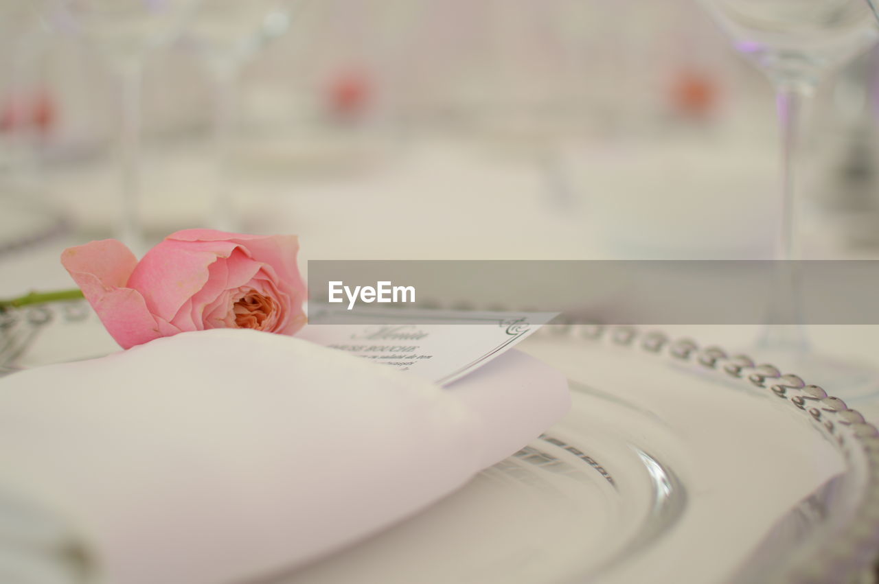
How far is the wine glass stem at x=788, y=238 from me, looking through this camera, in inches? 19.3
how far the menu card at x=424, y=338 from the wine glass stem at x=788, y=238
Answer in inches. 7.4
Could you tell me how long the wine glass stem at x=788, y=238 is in the real world, in inches? 3.9
What distance separates the pink rose at x=191, y=283 from the rose petal at x=256, y=248, in inches? 1.0
